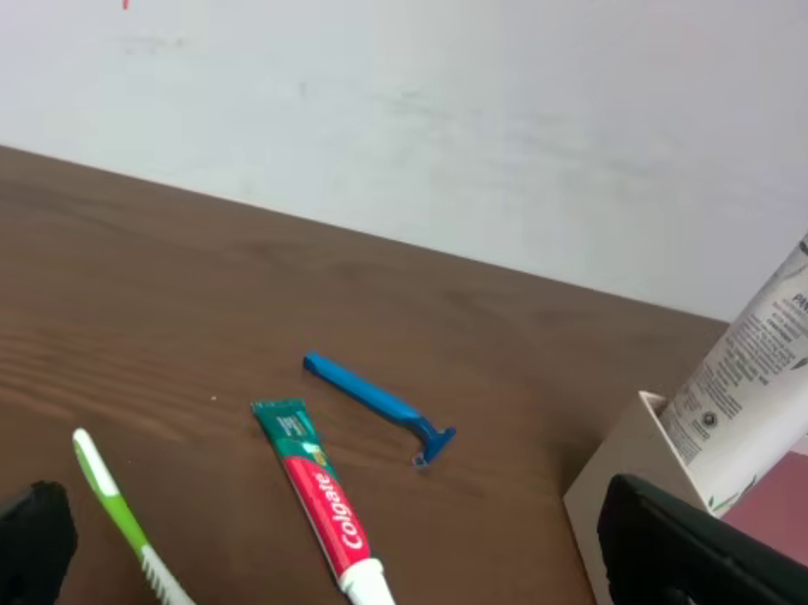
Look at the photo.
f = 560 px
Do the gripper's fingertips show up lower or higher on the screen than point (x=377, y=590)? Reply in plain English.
The gripper's fingertips are higher in the picture.

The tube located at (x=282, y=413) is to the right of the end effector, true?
no

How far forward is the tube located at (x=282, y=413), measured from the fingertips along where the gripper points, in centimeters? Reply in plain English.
Only counting the approach direction, the tube located at (x=282, y=413) is forward of the fingertip plane by 20.2 cm.

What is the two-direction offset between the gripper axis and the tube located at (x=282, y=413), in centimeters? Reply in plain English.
The alignment correction needed for the tube located at (x=282, y=413) in the end effector's frame is 2.4 cm to the left and 13.1 cm down.

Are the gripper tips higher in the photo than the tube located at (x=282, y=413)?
No.

